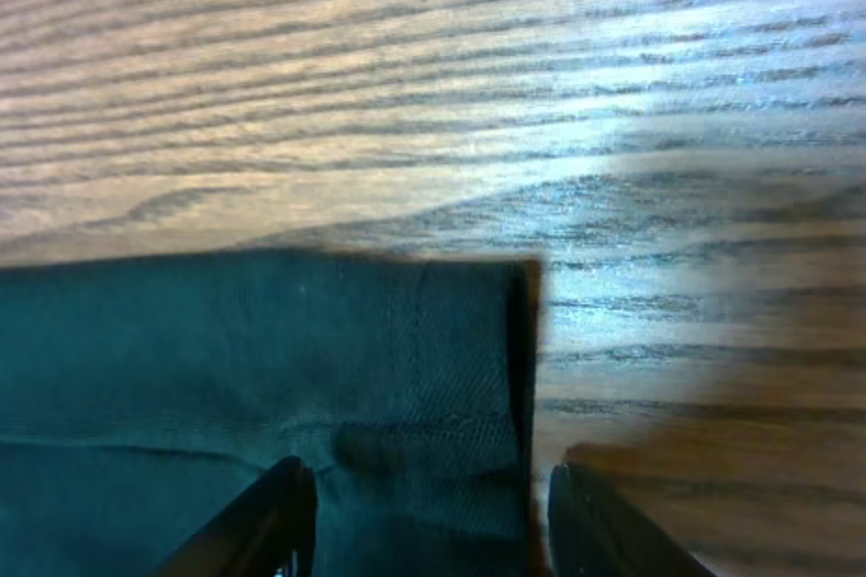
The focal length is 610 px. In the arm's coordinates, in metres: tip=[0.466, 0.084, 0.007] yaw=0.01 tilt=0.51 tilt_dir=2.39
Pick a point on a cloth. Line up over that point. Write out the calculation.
Cloth: pixel (75, 396)
Going straight down, the gripper lands at: (451, 468)
Offset right in the image ~ -0.094 m
Offset up in the image ~ 0.001 m
Image right, in the arm's axes = (cos(yaw), sin(yaw)) = (cos(0.01), sin(0.01)) = (1.000, 0.010)
Image up, in the arm's axes = (-sin(yaw), cos(yaw)) = (-0.010, 1.000)
Move = offset right * image right + offset up * image up = -0.094 * (1.000, 0.010) + 0.001 * (-0.010, 1.000) = (-0.094, 0.000) m
New position = tip + move = (0.466, 0.084) + (-0.094, 0.000) = (0.372, 0.084) m
Length of the move = sqrt((-0.094)**2 + 0.000**2) = 0.094 m
Lined up to begin with (within 0.02 m)? 0.094 >= 0.02, so no
